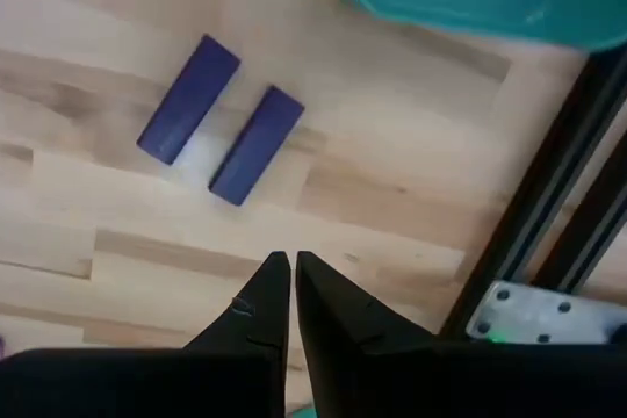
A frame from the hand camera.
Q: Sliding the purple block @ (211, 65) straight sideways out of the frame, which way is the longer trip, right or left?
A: right
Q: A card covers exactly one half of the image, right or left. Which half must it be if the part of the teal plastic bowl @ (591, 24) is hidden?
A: right
